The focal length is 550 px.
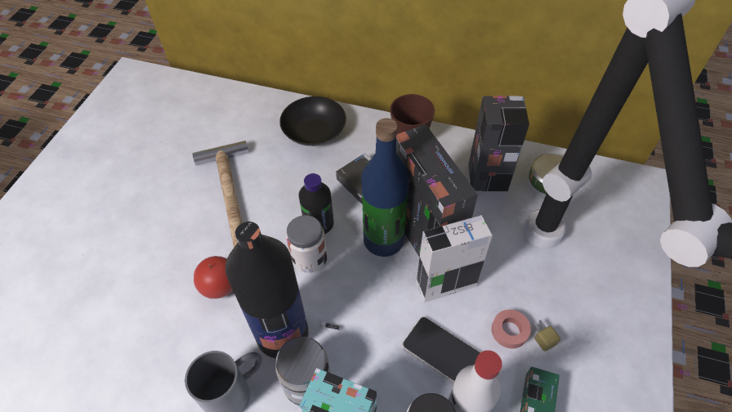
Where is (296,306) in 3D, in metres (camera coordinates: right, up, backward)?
(-0.101, -0.145, -0.802)

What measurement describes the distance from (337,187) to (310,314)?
0.902 feet

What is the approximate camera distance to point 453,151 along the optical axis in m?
1.154

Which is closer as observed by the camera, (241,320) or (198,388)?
(198,388)

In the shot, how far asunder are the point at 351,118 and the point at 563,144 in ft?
1.773

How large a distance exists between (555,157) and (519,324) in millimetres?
363

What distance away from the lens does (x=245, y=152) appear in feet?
3.756

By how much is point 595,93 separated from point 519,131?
0.214 meters

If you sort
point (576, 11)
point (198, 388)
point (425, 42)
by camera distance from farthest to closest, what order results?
1. point (425, 42)
2. point (576, 11)
3. point (198, 388)

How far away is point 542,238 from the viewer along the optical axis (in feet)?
3.245

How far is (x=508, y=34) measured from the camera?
116.7 centimetres

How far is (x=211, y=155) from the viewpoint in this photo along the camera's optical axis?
112.7 cm

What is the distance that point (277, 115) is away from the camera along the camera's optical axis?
4.009 ft

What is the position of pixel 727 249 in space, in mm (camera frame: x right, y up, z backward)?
(401, -48, -613)

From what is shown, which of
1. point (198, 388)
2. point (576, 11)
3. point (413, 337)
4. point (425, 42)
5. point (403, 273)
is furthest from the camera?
point (425, 42)

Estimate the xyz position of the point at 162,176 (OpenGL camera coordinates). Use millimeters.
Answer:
(-413, 61, -1126)

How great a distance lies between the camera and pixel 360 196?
3.482ft

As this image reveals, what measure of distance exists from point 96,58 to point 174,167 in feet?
5.618

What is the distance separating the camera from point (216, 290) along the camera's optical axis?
3.018ft

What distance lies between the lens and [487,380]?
66.5 cm

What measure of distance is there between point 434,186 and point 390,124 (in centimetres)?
12.0
